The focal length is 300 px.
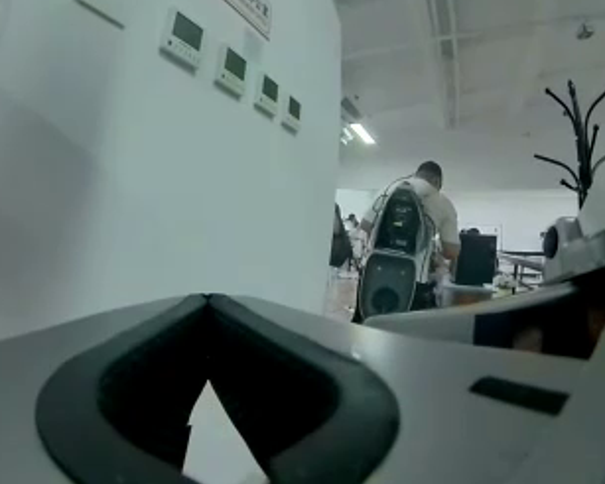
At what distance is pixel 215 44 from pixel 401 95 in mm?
4576

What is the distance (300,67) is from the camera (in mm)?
769

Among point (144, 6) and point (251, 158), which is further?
point (251, 158)

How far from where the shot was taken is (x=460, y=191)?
5371 mm

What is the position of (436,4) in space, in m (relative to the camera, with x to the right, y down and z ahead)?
(1.565, -2.249, 2.471)

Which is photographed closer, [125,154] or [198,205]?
[125,154]

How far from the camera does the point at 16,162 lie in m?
0.215

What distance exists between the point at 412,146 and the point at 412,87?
1.445 metres

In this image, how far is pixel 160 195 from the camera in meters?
0.411

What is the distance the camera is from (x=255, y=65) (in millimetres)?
576

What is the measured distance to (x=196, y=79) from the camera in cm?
43.1

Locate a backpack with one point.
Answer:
(389, 246)

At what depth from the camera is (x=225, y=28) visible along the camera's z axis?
18.66 inches

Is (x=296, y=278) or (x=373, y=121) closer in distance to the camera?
(x=296, y=278)

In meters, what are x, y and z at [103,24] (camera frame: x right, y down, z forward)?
(-0.252, -0.283, 0.259)

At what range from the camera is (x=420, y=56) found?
3.330m

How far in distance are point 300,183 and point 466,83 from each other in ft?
14.756

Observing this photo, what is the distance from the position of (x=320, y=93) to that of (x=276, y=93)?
288 mm
